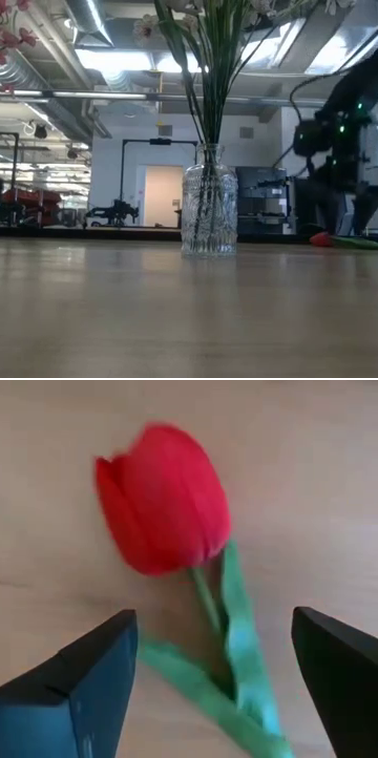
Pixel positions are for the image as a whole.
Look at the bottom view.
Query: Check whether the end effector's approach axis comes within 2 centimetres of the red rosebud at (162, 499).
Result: Nope.
